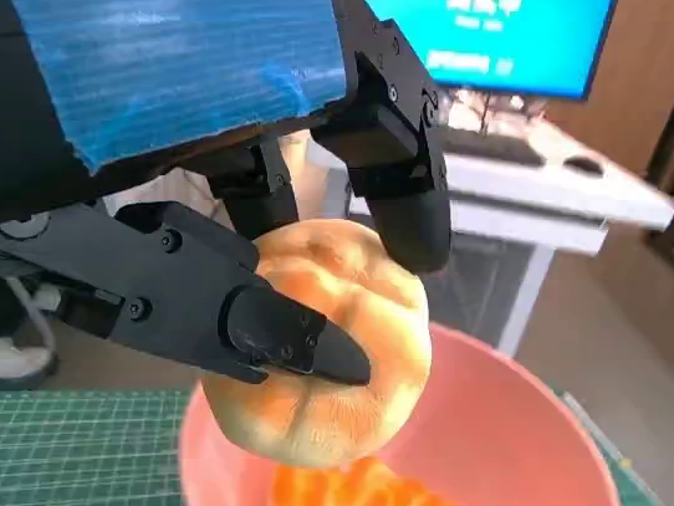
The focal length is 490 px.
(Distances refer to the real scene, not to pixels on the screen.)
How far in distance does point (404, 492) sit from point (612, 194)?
2.705 ft

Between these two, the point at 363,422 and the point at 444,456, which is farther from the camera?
the point at 444,456

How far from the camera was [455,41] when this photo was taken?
0.975 meters

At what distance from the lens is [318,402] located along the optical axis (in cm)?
13.4

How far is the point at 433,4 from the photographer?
37.02 inches

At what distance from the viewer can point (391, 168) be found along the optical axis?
5.46 inches

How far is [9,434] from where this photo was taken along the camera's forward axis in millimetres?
301

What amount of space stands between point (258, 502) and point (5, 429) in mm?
161

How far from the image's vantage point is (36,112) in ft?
0.165

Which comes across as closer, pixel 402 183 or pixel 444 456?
pixel 402 183

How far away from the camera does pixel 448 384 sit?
0.355 m

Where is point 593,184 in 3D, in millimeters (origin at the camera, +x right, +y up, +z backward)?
(514, 137, -948)

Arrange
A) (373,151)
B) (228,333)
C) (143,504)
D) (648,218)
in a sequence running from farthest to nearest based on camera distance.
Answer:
(648,218)
(143,504)
(373,151)
(228,333)

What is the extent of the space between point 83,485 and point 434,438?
0.714 ft

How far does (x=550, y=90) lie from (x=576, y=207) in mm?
276

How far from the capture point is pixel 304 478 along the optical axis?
298mm

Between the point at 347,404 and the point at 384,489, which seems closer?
the point at 347,404

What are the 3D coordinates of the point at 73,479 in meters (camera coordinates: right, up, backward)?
(-0.148, -0.128, -0.281)

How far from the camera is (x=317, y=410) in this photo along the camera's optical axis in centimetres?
13.4

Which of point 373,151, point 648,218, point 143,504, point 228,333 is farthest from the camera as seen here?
point 648,218

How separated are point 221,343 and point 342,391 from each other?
5.4cm

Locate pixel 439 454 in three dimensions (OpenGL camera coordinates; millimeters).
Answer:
(70, -137, -331)

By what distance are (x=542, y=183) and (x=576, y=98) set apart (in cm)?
26.2
